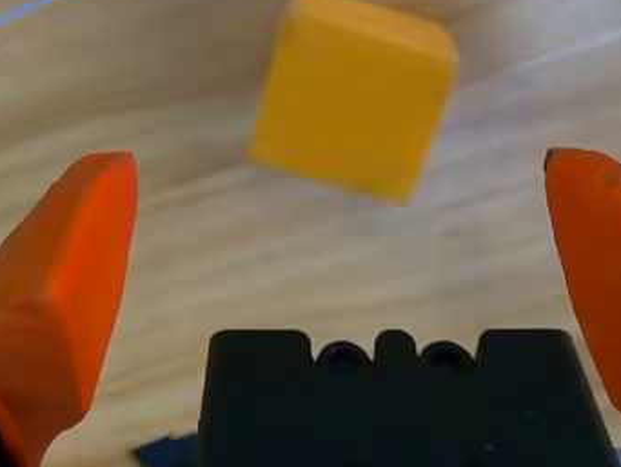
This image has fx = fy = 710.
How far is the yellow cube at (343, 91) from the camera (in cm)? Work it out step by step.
True span ≈ 4.0 cm
Edges: (271, 72), (439, 118)
Span in the image = √((439 - 271)² + (118 - 72)²) = 174 px
Distance = focal length × true span / span in the image = 710 × 4.0 / 174 = 16.3 cm
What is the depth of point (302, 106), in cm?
16.4
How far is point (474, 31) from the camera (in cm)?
19.5
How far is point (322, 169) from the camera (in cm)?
17.0
